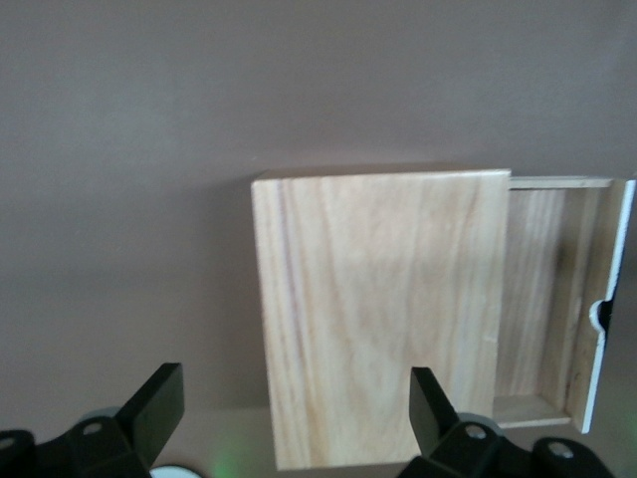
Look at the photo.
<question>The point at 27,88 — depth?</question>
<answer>54.6 cm</answer>
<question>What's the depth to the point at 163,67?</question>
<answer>54.5 cm</answer>
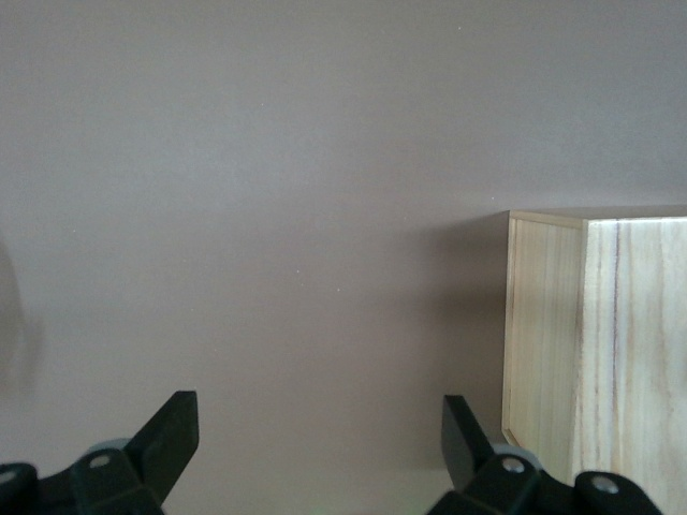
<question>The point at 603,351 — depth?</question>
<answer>40.6 cm</answer>
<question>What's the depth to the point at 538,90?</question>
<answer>56.9 cm</answer>
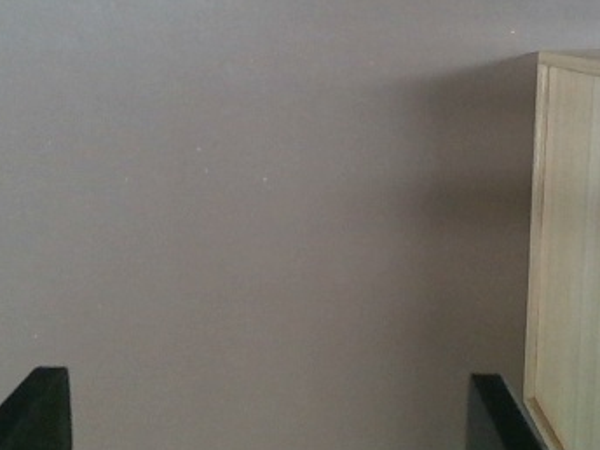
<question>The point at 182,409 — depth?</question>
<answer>70.0 cm</answer>
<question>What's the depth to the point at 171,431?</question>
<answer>70.8 cm</answer>
